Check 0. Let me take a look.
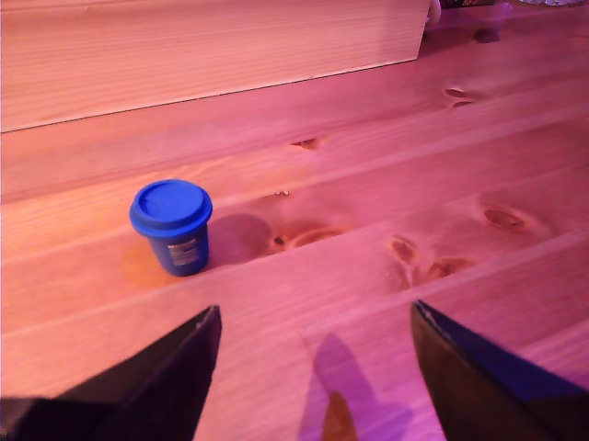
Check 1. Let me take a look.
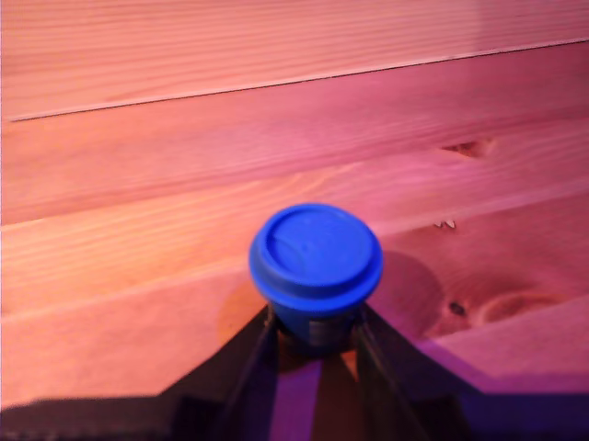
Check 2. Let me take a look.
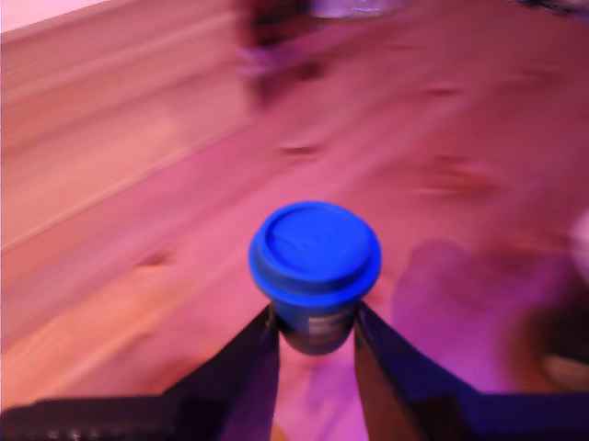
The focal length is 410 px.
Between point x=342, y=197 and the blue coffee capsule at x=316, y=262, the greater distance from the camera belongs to point x=342, y=197.
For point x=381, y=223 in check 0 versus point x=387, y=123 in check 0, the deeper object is point x=387, y=123 in check 0.
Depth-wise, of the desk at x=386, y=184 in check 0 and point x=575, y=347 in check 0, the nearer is point x=575, y=347 in check 0.
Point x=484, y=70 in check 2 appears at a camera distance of 0.442 m.
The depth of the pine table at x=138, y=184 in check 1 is 0.189 m.
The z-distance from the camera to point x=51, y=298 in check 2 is 0.271 m.
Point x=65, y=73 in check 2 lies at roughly 0.260 m from the camera.
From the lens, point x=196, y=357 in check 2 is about 0.240 m away.
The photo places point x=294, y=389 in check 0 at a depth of 0.172 m.
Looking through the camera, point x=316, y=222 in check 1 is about 0.117 m away.
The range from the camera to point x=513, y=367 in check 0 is 0.084 m.
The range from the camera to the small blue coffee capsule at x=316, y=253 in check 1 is 0.109 m.
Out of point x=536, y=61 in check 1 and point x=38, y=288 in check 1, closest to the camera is point x=38, y=288 in check 1.
